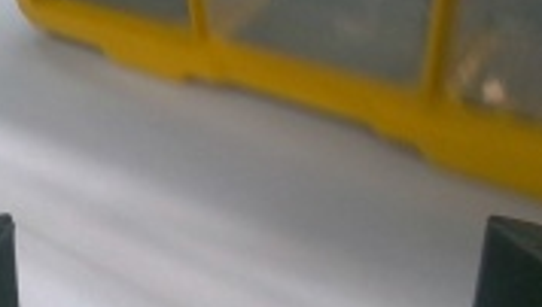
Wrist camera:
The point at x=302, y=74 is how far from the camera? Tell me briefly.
The camera sees the point at x=302, y=74 at a depth of 0.319 m.

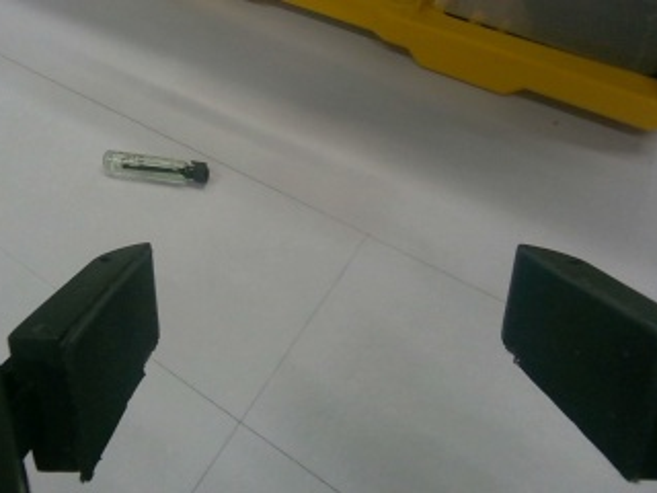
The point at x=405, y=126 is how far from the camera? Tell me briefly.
The camera sees the point at x=405, y=126 at a depth of 0.235 m.

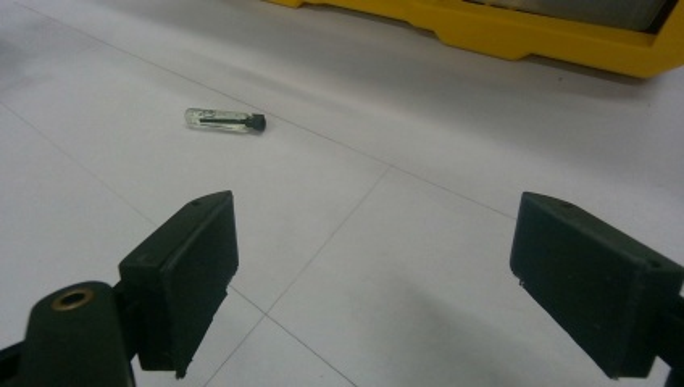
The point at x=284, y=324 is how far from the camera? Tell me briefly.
The camera sees the point at x=284, y=324 at a depth of 0.136 m.

